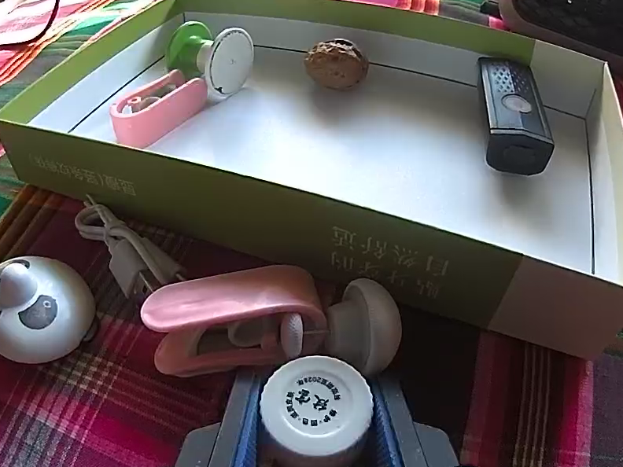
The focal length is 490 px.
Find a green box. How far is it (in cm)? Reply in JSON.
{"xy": [283, 220], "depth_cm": 13.8}
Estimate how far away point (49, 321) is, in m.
0.128
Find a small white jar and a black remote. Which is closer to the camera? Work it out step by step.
Small white jar: pixel (316, 422), depth: about 10.5 cm
Black remote: pixel (515, 123), depth: about 17.0 cm
Depths: 10.5 < 17.0
Closer: small white jar
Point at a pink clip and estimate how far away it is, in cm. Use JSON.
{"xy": [157, 110], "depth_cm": 19.4}
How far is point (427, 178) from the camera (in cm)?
18.3
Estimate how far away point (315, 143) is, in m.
0.198
